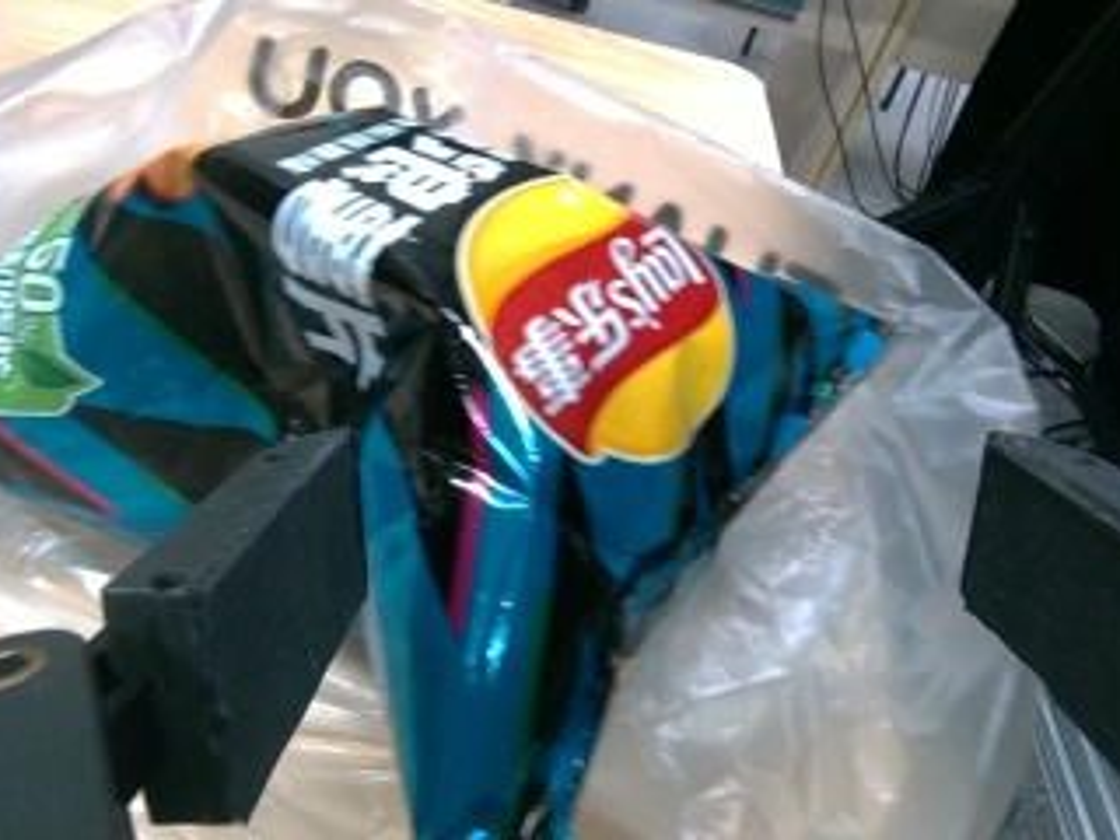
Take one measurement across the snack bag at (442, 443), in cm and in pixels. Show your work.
Physical size ≈ 13.6 cm
Edge pixels: (78, 207), (668, 590)
Apparent size = √((668 − 78)² + (590 − 207)²) = 703 px
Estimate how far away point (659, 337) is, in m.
0.136
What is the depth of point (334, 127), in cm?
14.9
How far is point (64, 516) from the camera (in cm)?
17.5
